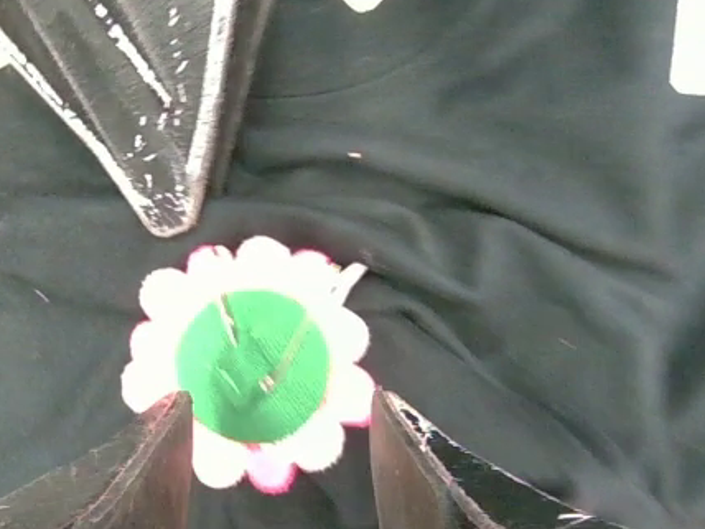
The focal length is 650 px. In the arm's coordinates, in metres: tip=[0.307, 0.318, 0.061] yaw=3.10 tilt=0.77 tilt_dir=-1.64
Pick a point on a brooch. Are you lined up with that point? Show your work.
Brooch: at (261, 365)
Where the gripper would land, going straight down: (279, 386)
Offset right in the picture ≈ -0.005 m
Offset up in the picture ≈ 0.006 m
Picture right, in the arm's axes = (cos(yaw), sin(yaw)) = (cos(3.10), sin(3.10)) = (-0.999, 0.042)
Picture up, in the arm's axes = (-sin(yaw), cos(yaw)) = (-0.042, -0.999)
Move = offset right × picture right + offset up × picture up = -0.005 × (-0.999, 0.042) + 0.006 × (-0.042, -0.999) = (0.005, -0.006) m
Goal = tip + move = (0.307, 0.318) + (0.005, -0.006) = (0.312, 0.312) m
Length of the move = √(0.005² + (-0.006)²) = 0.008 m
Lined up (within 0.02 m)? 0.008 < 0.02, so yes
